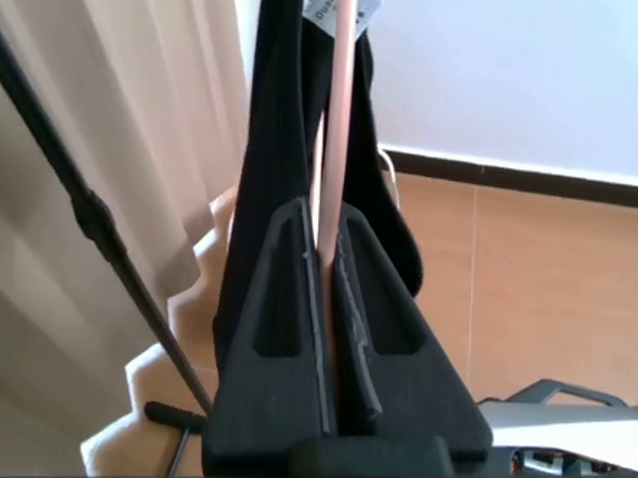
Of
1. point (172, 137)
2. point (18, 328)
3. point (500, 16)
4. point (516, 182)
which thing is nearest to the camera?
point (18, 328)

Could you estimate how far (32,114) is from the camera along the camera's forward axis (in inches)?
13.53

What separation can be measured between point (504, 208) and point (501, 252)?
0.190 meters

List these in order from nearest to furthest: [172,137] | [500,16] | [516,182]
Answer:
[172,137], [500,16], [516,182]

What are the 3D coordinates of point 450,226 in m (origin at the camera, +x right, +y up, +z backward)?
(0.426, 0.040, -1.566)

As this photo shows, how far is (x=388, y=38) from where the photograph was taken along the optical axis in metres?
1.342

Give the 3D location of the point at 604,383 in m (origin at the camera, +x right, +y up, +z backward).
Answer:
(0.720, -0.368, -1.230)

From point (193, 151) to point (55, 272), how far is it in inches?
17.04

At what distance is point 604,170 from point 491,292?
0.542 m

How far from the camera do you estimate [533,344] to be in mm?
1304

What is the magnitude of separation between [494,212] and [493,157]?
182mm

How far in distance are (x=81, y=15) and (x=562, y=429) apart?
3.513ft

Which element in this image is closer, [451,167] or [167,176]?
[167,176]

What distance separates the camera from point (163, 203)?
973 millimetres

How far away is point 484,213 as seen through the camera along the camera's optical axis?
5.234ft

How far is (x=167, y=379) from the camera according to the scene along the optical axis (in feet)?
3.949

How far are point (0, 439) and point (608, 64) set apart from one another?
5.266 ft

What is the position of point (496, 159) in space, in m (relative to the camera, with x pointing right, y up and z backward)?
(0.584, 0.266, -1.589)

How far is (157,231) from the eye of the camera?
98.7cm

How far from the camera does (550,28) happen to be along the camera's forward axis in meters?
1.223

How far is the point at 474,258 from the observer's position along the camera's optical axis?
1.488 metres

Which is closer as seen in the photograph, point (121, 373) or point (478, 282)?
point (121, 373)

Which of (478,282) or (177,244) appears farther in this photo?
(478,282)
